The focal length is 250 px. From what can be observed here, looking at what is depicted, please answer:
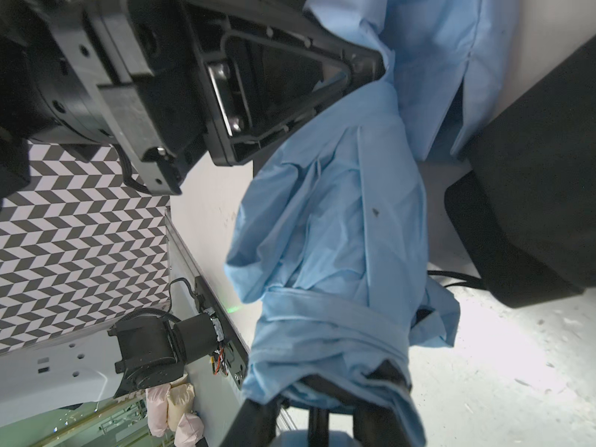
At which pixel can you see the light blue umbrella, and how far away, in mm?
(333, 231), 84 mm

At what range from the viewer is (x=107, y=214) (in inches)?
19.84

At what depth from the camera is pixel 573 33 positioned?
8.7 cm

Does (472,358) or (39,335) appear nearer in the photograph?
(472,358)

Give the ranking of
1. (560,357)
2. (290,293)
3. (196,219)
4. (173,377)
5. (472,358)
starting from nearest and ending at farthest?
(290,293)
(560,357)
(472,358)
(173,377)
(196,219)

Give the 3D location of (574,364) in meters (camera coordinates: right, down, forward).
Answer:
(0.112, 0.053, 0.101)

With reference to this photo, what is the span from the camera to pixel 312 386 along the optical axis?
0.217 ft

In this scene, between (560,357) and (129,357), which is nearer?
(560,357)

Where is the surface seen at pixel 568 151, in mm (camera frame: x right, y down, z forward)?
(75, -19, 71)

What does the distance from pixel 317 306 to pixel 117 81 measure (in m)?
0.09

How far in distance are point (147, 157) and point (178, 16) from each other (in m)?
0.05

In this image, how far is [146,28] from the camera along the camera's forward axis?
79mm

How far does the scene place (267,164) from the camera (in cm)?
9.5

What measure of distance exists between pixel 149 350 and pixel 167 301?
1.496ft

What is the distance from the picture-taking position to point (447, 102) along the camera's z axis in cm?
10.4

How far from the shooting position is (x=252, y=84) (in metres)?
0.11

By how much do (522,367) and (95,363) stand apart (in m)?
0.40

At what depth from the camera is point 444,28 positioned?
0.10 metres
